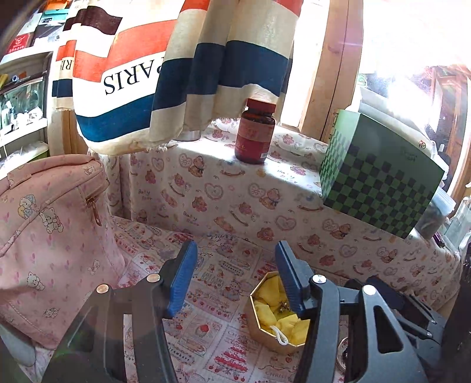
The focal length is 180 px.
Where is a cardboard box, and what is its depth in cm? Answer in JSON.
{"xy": [259, 334], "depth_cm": 16.7}
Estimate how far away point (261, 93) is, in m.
0.240
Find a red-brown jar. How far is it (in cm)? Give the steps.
Position in the image: (257, 123)
Edge pixels: (238, 128), (272, 136)
Span in the image = sqrt((272 - 238)**2 + (136 - 128)**2) = 35 px
True span ~ 5.4 cm
Depth = focal length * true span / span in the image = 180 * 5.4 / 35 = 27.8 cm
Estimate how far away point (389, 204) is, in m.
0.184
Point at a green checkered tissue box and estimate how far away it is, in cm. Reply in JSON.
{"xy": [376, 178], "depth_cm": 17.8}
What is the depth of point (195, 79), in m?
0.174
